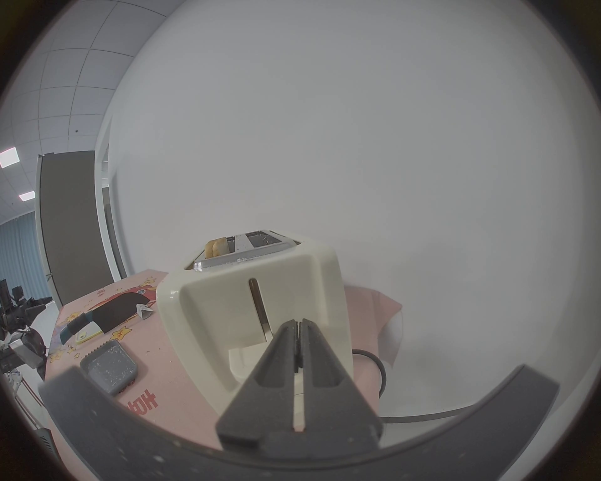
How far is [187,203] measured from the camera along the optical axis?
48.2 cm

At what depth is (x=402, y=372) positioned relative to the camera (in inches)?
13.05

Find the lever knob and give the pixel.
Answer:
[251,361]

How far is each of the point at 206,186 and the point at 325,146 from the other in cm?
35.9

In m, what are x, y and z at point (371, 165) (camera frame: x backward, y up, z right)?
(-0.273, 0.139, 0.131)

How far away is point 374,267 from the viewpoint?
12.53 inches

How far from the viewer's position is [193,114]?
395mm

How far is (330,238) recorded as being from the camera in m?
0.34

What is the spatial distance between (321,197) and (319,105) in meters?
0.20

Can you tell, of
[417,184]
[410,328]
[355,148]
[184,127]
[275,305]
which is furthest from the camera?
[184,127]

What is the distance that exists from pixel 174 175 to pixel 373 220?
0.67 m

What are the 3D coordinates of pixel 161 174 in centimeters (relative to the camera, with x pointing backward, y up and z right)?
(-52.1, 27.2, -58.2)

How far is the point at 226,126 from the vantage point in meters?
0.37

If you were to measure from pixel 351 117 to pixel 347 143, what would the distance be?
0.06m

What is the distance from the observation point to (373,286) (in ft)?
1.08

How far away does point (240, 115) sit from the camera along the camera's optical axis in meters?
0.34

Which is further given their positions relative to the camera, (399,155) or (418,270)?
(418,270)

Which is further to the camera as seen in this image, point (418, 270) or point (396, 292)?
point (396, 292)
